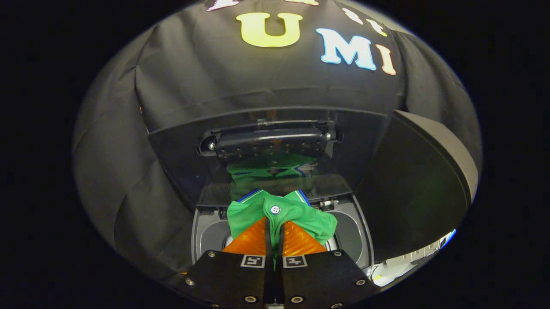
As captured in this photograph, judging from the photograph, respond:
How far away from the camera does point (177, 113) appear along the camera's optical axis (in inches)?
18.02

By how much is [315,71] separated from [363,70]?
0.32 m

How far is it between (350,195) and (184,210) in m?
0.75

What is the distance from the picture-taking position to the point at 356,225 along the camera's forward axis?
0.24 metres

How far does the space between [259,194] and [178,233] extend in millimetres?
668

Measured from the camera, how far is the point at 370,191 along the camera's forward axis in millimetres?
312

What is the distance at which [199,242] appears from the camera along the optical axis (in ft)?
0.66

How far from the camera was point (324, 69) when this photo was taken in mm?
533

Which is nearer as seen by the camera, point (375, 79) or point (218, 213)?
point (218, 213)

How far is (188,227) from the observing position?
56.2 cm

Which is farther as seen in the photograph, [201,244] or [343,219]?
[343,219]

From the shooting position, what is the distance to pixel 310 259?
6.2 centimetres

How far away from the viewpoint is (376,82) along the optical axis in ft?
1.85

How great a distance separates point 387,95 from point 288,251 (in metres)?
1.06

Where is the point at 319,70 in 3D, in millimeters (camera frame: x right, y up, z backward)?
(202, 511, -536)

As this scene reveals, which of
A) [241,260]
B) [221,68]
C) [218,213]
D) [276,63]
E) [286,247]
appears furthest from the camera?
[276,63]

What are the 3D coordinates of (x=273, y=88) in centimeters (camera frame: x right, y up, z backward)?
(-2.2, 38.2, -57.0)
